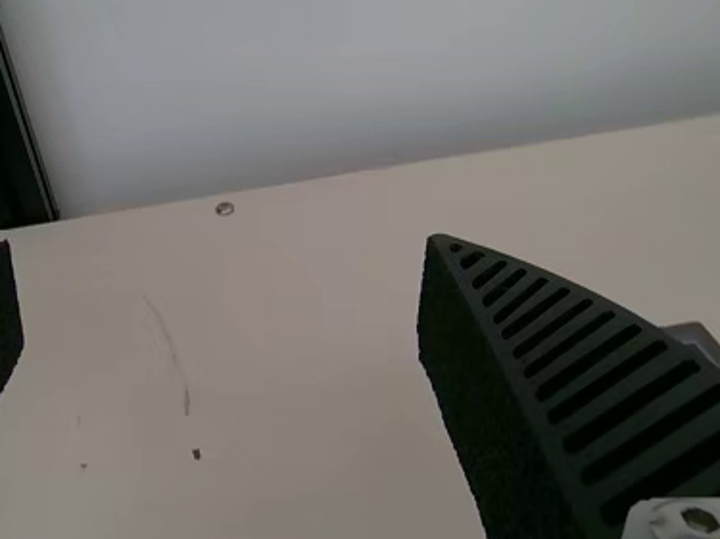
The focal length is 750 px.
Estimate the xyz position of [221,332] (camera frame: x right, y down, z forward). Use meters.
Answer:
(-0.083, 0.038, 0.443)

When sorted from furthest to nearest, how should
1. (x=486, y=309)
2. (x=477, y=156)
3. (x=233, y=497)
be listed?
(x=477, y=156), (x=233, y=497), (x=486, y=309)

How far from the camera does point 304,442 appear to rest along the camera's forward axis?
0.388 meters

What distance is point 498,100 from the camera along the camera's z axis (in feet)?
2.005

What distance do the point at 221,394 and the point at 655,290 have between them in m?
0.268

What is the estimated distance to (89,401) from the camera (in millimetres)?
402

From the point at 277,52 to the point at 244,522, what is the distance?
331 mm

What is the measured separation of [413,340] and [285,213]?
0.144m

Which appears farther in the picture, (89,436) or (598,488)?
(89,436)

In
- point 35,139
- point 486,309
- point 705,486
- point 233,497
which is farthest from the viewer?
point 35,139

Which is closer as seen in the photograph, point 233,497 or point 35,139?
point 233,497

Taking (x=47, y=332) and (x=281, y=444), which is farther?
(x=47, y=332)

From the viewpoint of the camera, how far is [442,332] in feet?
0.419

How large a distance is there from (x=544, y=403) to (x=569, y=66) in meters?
0.562

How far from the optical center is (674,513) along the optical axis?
75 mm

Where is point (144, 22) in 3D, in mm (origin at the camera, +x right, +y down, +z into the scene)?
(-147, -170, 494)

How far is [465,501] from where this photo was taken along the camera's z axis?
1.205ft

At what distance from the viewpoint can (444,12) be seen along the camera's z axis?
1.808 ft

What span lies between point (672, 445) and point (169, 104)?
0.501 m

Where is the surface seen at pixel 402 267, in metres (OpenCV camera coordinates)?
(0.026, -0.001, 0.488)

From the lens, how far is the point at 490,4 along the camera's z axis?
21.97 inches

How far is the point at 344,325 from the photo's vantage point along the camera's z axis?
44.9cm

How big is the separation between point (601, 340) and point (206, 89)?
1.569 feet
